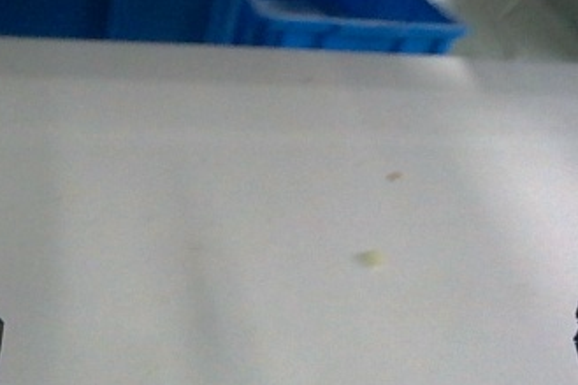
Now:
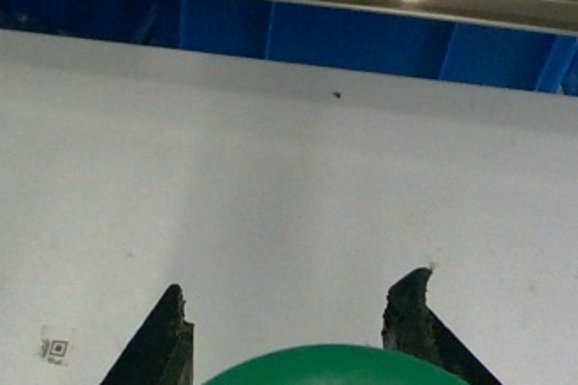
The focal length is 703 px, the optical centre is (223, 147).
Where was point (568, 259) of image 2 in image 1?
[231, 209]
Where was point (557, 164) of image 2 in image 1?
[213, 113]
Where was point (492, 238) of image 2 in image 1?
[150, 199]
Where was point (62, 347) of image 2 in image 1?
out of view
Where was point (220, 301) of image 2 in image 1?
out of view
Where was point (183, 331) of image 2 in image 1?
on the gripper
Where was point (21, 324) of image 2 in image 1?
out of view
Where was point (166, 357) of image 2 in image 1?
on the gripper
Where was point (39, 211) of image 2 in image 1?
out of view
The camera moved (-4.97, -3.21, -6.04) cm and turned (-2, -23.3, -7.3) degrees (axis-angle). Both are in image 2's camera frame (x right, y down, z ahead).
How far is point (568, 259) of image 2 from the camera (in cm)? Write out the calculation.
Same point in image 1: (231, 209)
Lens distortion: small
With the camera's turn undone = (231, 209) rotated by (2, 23.3, 7.3) degrees = (527, 209)
Parallax in y = 209 - 259 = -50 px
Pixels from centre = 209 - 147 = 62 px
Depth = (focal length × move down - pixels from centre × move ahead) / parallax = (703 × (-3.21) - 62 × (-6.04)) / (-50) = (-2256.63 - (-374.48)) / (-50) = -1882.15 / (-50) = 37.6 cm
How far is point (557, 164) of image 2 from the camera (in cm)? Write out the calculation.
Same point in image 1: (213, 113)
Lens distortion: small
With the camera's turn undone = (213, 113) rotated by (2, 23.3, 7.3) degrees = (520, 103)
Parallax in y = 103 - 164 = -61 px
Pixels from centre = 103 - 147 = -44 px
Depth = (focal length × move down - pixels from centre × move ahead) / parallax = (703 × (-3.21) - (-44) × (-6.04)) / (-61) = (-2256.63 - 265.76) / (-61) = -2522.39 / (-61) = 41.4 cm
